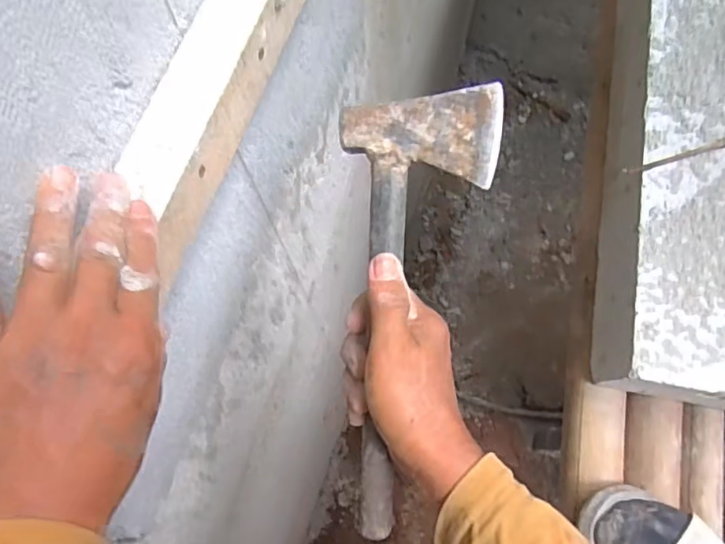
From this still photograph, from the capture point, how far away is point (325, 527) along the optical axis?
6.580ft

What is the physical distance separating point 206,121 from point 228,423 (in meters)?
0.45

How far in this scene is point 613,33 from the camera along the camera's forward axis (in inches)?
24.06

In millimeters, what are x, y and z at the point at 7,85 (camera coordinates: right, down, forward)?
(-142, -74, 238)

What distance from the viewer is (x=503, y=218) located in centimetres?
229.7

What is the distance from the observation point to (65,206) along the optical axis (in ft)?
0.87

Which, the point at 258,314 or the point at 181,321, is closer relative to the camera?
the point at 181,321

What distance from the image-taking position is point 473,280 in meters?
2.27

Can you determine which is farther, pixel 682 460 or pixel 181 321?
pixel 682 460

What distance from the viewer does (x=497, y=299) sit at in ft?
7.18

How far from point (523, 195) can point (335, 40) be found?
5.881 ft

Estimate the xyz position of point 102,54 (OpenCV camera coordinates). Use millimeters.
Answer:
(-126, -105, 286)

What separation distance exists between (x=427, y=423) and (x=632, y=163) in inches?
12.97

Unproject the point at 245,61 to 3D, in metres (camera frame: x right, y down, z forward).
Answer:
(-0.070, -0.127, 0.353)

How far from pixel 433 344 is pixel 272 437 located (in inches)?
28.15

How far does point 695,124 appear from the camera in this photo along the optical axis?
0.50 meters

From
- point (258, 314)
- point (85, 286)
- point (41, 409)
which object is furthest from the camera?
point (258, 314)

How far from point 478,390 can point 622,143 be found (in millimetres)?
1686

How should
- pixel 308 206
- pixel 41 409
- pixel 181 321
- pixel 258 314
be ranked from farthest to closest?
pixel 308 206, pixel 258 314, pixel 181 321, pixel 41 409

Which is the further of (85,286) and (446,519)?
(446,519)

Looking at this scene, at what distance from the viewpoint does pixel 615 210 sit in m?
0.52

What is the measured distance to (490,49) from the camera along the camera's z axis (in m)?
2.26
